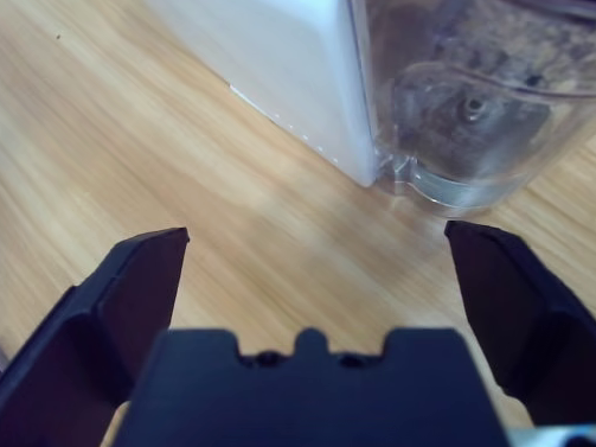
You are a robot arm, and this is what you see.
> Please report the distance between the lens and the surface at (108, 0). Answer in metres. Round it. Answer in JSON.
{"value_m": 0.30}
> Please report the distance between the lens and the surface at (25, 57). Answer in metres. Round it. Answer in JSON.
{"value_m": 0.32}
> Please report the distance between the lens and the surface at (350, 37). Answer in metres. Round it. Answer in JSON.
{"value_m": 0.09}
> Please report the distance between the lens and the surface at (44, 344). Answer in metres. Round it. Answer in JSON.
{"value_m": 0.06}
> Please report the distance between the lens and the surface at (32, 178). Answer in metres. Round it. Answer in JSON.
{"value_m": 0.29}
> Please report the distance between the lens and the surface at (34, 173). Answer in metres. Round it. Answer in JSON.
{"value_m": 0.29}
